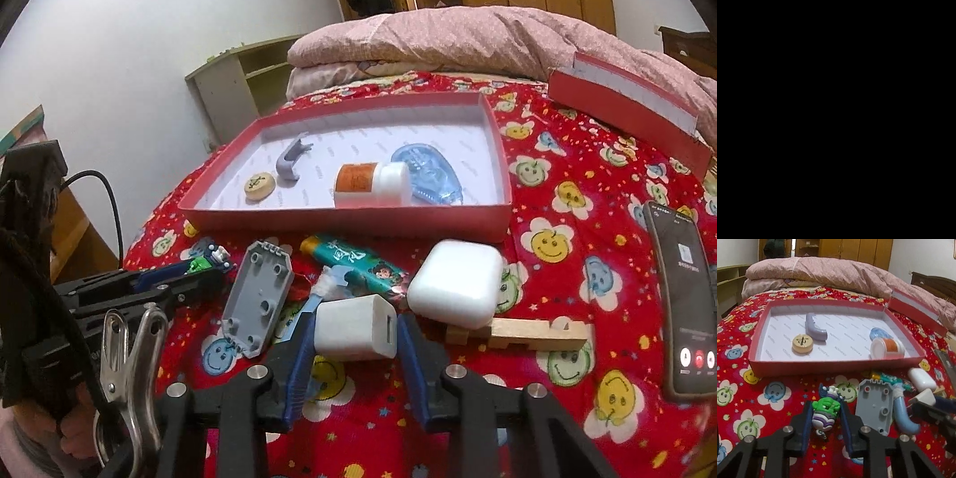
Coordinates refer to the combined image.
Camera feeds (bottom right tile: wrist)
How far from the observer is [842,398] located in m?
0.123

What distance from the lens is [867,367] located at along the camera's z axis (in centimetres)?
17.2

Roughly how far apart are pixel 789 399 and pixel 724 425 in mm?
90

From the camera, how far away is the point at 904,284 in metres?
0.711

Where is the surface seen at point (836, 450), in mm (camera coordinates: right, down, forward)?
(2, 92, 108)

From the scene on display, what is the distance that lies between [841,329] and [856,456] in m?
0.218

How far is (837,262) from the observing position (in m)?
0.677

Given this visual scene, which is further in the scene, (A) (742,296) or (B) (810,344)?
(A) (742,296)

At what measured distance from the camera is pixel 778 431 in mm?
68

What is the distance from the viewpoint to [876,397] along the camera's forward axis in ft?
0.457

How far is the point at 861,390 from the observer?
140mm

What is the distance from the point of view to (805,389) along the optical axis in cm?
14.8

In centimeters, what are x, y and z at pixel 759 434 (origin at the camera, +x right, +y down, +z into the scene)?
(-8.0, 7.8, 10.0)

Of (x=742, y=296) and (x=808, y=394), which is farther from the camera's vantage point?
(x=742, y=296)

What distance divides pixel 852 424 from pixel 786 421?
76 millimetres

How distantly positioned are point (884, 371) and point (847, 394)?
7.5 centimetres

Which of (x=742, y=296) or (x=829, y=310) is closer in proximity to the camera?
(x=829, y=310)

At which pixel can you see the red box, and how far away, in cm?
[830,365], 14.9 cm
